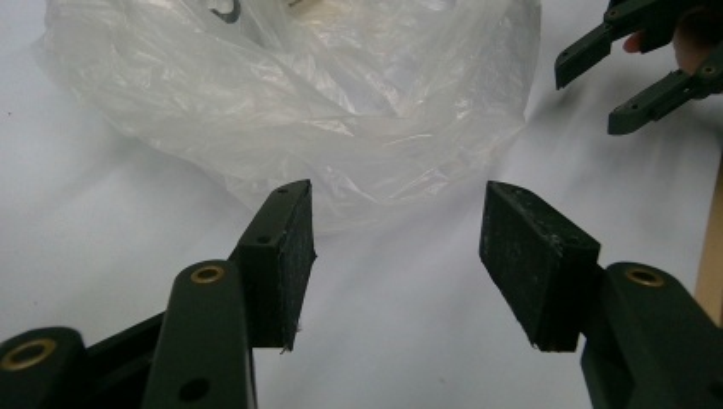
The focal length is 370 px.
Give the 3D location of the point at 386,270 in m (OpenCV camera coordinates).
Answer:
(0.012, 0.033, 0.185)

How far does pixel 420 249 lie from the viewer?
0.636 ft

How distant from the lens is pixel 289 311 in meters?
0.077

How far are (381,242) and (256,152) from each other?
0.076m

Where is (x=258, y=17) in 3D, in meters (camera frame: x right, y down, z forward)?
(-0.062, -0.113, 0.222)

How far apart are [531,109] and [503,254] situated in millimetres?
210

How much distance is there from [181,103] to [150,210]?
0.053 meters

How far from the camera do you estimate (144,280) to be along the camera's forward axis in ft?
0.523

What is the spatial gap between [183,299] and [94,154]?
160 mm

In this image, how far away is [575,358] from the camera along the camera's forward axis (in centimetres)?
18.2

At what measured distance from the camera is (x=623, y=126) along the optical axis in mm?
209

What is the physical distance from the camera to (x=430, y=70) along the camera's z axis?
25.0 cm

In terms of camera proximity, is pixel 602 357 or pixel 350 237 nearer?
pixel 602 357

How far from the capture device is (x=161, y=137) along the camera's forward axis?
0.162 m

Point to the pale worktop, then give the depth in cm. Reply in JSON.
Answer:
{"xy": [103, 256], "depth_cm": 16.0}

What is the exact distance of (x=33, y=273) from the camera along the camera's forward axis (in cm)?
15.2

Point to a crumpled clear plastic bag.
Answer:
[299, 94]

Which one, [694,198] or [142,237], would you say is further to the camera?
[694,198]

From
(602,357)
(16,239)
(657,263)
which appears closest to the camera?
(602,357)
